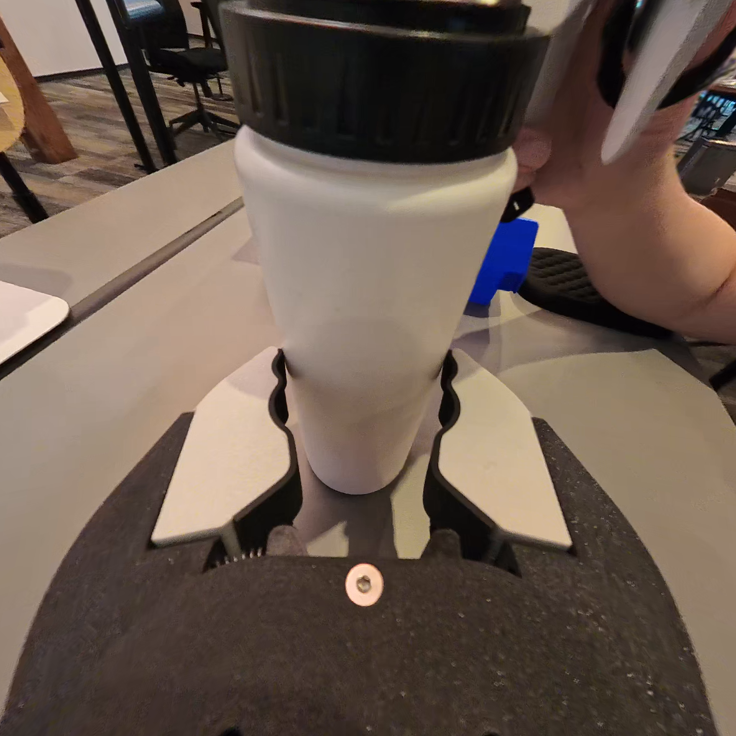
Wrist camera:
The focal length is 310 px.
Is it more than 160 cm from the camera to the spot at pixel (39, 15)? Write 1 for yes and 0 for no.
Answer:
1
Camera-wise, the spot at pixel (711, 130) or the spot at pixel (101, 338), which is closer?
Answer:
The nearer one is the spot at pixel (101, 338).
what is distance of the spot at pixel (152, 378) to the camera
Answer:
Depth: 24.4 cm.
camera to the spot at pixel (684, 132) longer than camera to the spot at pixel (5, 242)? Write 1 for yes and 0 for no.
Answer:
1
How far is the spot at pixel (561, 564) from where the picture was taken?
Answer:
5.6 cm from the camera.
